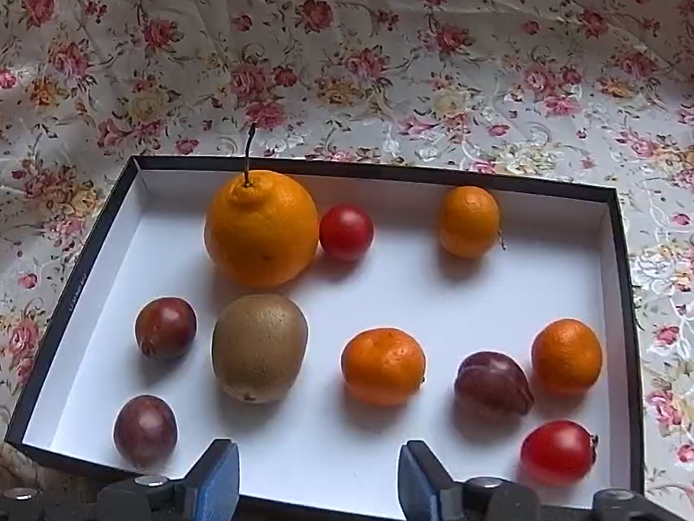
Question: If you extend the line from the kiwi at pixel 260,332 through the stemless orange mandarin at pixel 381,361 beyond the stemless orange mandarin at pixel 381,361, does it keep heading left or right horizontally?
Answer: Right.

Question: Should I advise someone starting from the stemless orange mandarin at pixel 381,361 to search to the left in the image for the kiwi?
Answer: Yes.

